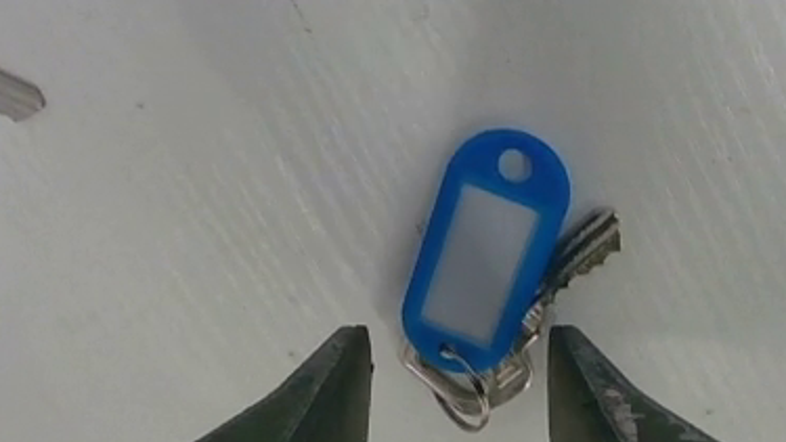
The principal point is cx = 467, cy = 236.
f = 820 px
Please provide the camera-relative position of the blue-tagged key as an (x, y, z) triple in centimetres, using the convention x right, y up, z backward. 0.6, 0.7, -14.2
